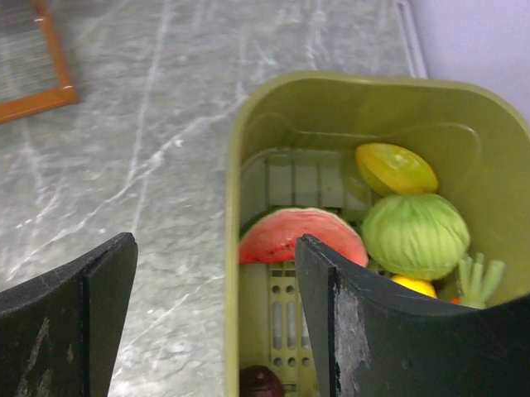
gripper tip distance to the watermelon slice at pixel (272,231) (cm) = 23.9
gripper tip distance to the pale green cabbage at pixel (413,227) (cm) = 26.1
